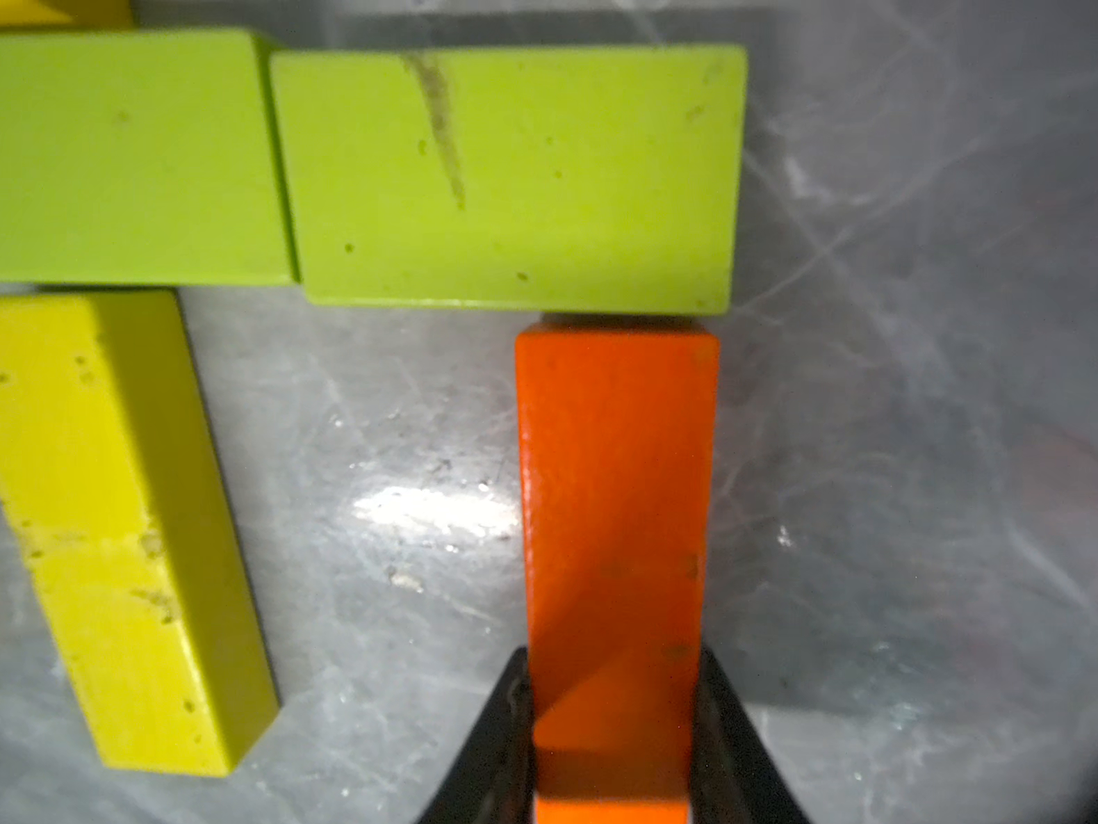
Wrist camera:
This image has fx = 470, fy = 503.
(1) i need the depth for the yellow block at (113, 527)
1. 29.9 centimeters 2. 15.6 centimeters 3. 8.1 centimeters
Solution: 3.
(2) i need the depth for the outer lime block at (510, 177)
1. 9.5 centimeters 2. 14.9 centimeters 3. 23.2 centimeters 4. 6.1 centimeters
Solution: 4.
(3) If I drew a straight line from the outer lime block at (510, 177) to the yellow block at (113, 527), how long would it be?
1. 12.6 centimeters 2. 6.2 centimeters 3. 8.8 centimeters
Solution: 3.
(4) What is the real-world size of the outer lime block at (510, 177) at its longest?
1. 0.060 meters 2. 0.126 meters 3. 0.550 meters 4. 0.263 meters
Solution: 1.
